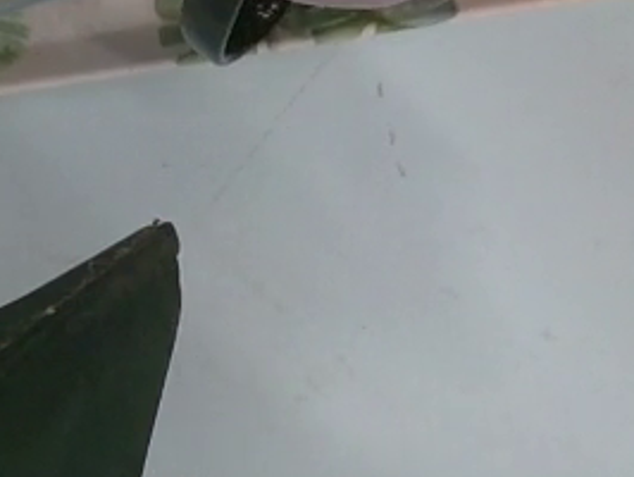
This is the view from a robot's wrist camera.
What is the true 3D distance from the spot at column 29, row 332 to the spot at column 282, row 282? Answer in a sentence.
The spot at column 29, row 332 and the spot at column 282, row 282 sit about 8 inches from each other.
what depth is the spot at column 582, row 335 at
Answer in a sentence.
Relative to the camera, the spot at column 582, row 335 sits at a depth of 12 inches.
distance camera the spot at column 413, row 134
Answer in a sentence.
The camera sees the spot at column 413, row 134 at a depth of 11 inches.
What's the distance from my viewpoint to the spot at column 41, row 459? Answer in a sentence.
The z-distance from the camera to the spot at column 41, row 459 is 4 inches.
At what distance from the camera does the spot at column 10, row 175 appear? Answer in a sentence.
The spot at column 10, row 175 lies at roughly 13 inches from the camera.
